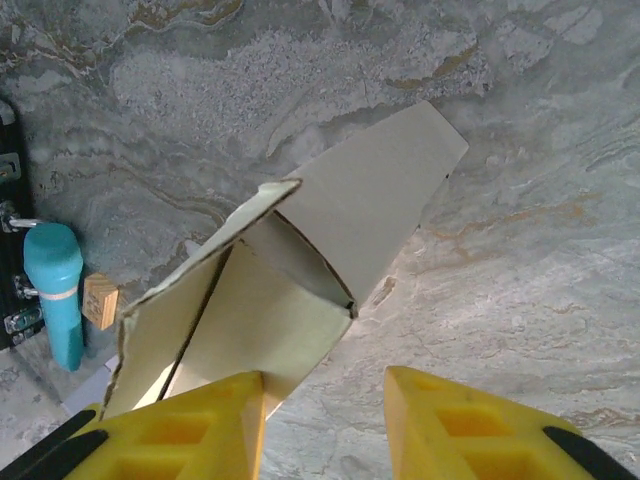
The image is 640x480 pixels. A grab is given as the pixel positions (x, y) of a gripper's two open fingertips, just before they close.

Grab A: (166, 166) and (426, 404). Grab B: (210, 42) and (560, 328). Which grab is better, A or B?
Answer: A

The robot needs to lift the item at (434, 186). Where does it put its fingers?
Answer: [[181, 244], [363, 392]]

